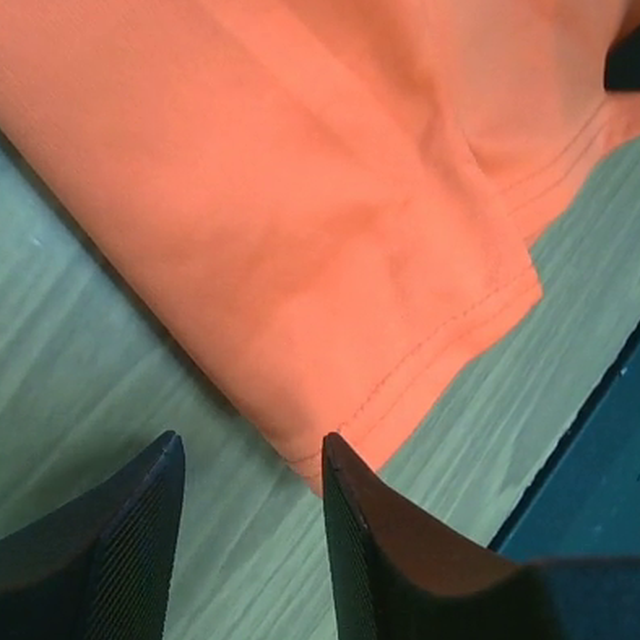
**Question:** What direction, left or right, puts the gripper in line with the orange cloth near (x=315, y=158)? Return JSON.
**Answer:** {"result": "right"}

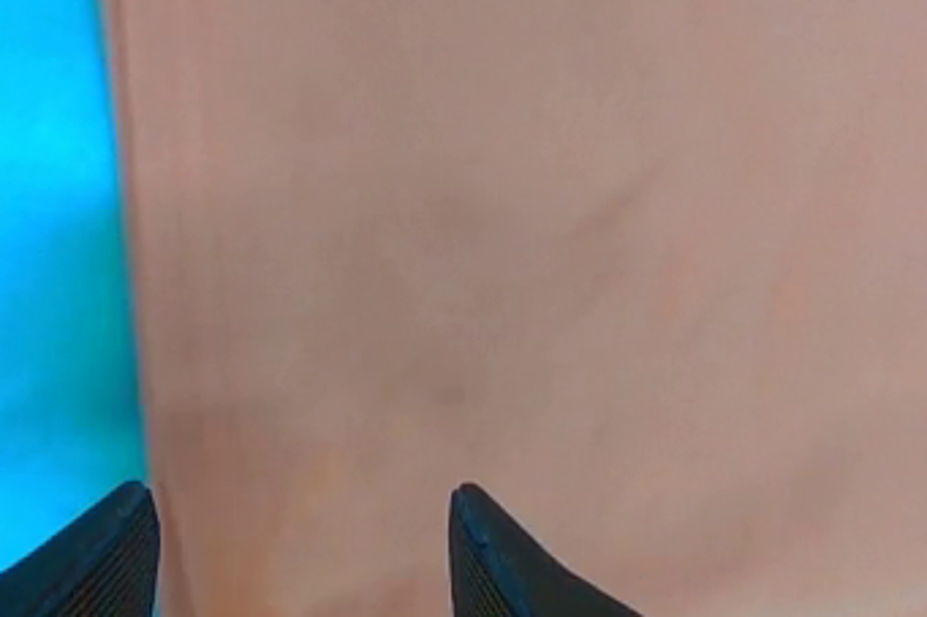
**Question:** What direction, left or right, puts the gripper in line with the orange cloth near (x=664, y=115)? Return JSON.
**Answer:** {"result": "right"}

